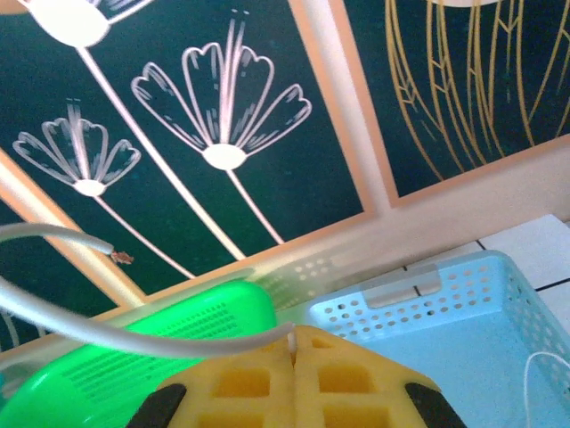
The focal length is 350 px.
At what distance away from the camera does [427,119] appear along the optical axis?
1.186ft

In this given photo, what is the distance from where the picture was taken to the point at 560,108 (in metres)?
0.367

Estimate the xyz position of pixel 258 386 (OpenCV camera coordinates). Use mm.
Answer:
(-5, 34, 71)

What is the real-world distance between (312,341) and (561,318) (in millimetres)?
394

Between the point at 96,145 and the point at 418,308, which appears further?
the point at 418,308

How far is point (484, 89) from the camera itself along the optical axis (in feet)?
1.143

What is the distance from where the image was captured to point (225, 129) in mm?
350

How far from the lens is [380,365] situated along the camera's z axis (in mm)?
70

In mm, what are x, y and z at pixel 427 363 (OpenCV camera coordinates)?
(149, 151, 364)

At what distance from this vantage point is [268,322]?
1.246ft

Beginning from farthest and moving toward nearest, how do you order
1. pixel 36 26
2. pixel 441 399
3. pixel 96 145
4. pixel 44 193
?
pixel 44 193 > pixel 96 145 > pixel 36 26 > pixel 441 399

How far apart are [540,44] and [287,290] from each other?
38.7 centimetres

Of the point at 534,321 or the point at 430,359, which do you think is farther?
the point at 430,359

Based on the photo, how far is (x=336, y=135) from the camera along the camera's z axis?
364mm

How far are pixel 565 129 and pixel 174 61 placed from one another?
1.357ft

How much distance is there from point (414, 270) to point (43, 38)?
1.311 feet

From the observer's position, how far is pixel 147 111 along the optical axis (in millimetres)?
333
